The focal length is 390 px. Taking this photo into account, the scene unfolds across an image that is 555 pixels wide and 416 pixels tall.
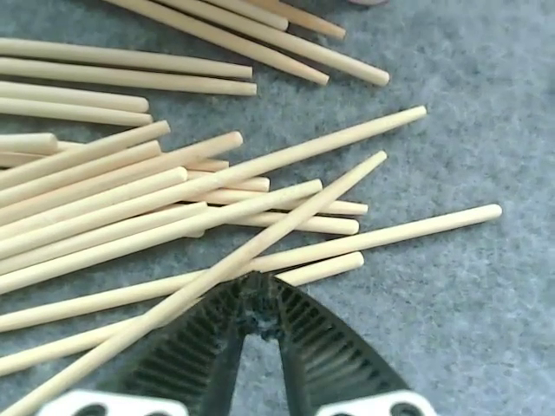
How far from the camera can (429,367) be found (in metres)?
0.141

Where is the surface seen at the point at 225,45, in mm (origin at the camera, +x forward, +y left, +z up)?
(152, 24, 63)

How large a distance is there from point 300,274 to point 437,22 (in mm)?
122

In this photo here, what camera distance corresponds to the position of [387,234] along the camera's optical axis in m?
0.143

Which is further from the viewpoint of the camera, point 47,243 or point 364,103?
point 364,103

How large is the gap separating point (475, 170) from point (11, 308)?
0.575 ft

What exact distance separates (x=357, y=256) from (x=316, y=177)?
0.033 m

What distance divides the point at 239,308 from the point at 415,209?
8.1 cm

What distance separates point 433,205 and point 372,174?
0.026m

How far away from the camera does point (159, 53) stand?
0.152m

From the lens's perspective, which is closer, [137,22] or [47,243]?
[47,243]

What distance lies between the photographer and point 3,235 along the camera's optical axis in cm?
12.6

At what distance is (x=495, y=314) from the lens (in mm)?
146

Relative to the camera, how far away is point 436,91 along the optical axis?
0.161 metres

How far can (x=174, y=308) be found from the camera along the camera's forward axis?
12.7 centimetres

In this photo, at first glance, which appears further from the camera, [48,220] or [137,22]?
[137,22]

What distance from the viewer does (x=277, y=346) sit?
13.6 centimetres

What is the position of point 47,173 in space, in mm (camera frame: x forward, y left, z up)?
(130, 80, 11)

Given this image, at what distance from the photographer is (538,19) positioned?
173 millimetres

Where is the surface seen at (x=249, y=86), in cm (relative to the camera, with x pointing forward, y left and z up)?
(14.9, 1.5, 4.7)
